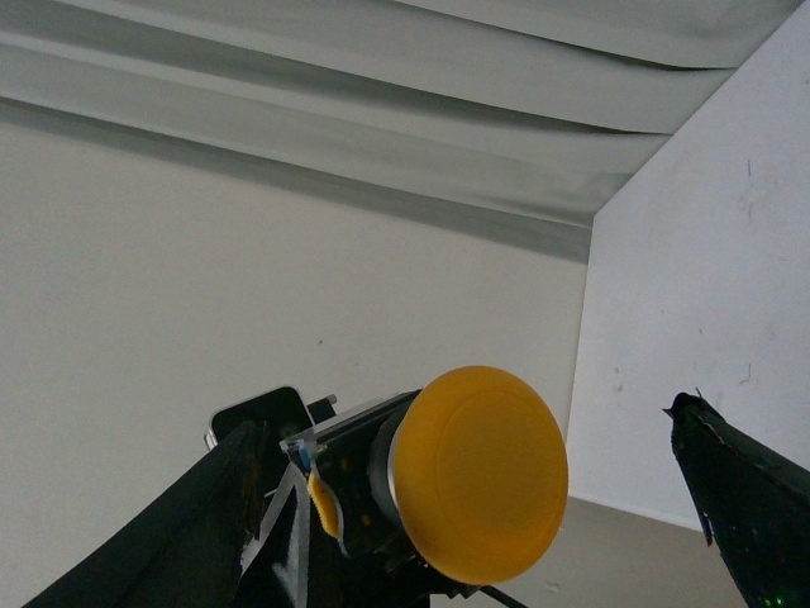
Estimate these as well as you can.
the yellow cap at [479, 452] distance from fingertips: 17 mm
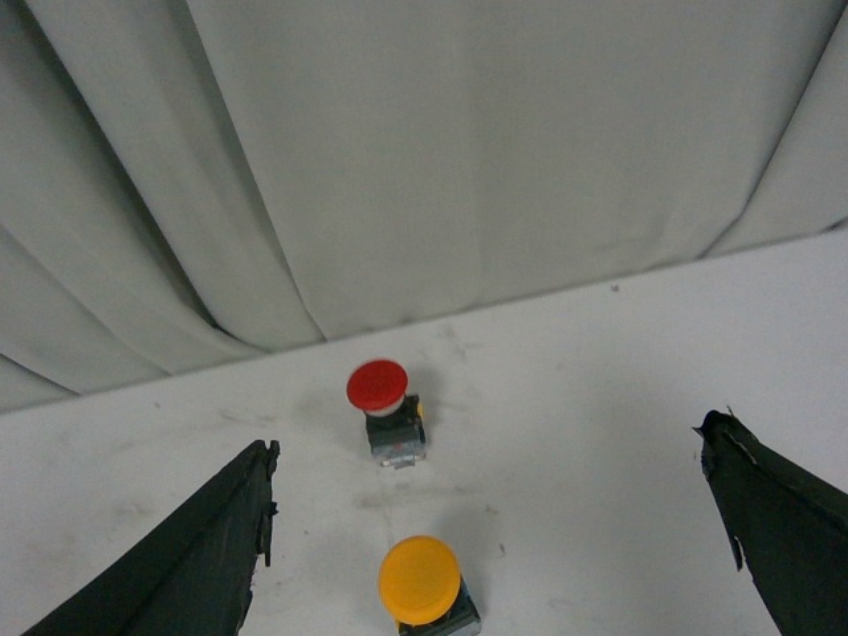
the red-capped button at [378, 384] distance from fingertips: 223 mm
